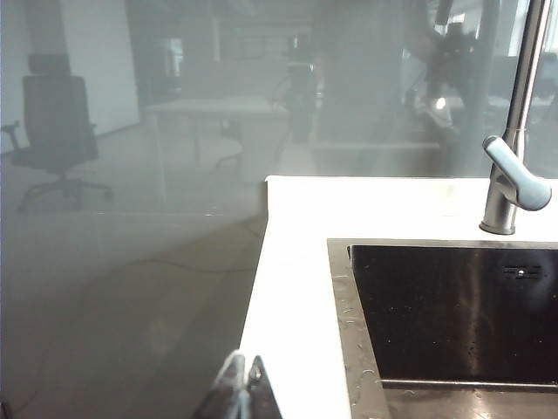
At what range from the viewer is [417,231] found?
565mm

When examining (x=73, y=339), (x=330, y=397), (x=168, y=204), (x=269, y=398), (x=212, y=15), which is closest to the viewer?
(x=269, y=398)

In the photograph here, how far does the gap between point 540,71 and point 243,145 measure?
0.450 m

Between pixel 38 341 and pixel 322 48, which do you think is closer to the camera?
pixel 322 48

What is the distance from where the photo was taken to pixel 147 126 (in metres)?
0.622

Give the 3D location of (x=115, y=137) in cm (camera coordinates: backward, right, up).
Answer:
(-62.9, -27.0, 11.6)

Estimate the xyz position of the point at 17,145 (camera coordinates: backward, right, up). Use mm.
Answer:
(-637, -431, 105)

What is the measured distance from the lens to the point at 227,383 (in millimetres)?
85

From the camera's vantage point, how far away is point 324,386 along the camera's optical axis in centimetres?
27.6

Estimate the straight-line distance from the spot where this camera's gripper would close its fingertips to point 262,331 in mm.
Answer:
252

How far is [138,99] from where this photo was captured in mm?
609

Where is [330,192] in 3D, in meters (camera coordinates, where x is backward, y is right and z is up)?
(-0.626, 0.069, 0.029)

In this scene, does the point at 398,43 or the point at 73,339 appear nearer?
the point at 398,43

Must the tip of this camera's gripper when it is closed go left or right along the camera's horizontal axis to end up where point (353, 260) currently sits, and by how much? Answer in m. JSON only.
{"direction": "right", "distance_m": 0.095}

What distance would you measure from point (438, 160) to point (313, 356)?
43.0cm

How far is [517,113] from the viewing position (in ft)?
1.691

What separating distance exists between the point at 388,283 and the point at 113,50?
1.688 ft

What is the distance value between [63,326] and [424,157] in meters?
0.713

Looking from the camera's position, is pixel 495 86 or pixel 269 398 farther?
pixel 495 86

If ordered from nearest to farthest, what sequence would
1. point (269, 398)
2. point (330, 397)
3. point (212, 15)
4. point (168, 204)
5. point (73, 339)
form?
point (269, 398) → point (330, 397) → point (212, 15) → point (168, 204) → point (73, 339)

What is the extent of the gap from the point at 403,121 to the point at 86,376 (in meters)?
0.755

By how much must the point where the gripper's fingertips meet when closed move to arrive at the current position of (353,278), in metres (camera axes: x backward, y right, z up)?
(-0.319, 0.079, -0.033)

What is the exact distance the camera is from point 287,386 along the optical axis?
278 millimetres

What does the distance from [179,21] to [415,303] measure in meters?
0.513

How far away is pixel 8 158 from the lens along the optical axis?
0.645 metres

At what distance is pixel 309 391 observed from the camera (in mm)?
273

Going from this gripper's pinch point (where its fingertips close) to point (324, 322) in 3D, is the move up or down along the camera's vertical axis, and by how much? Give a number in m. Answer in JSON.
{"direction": "down", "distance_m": 0.060}
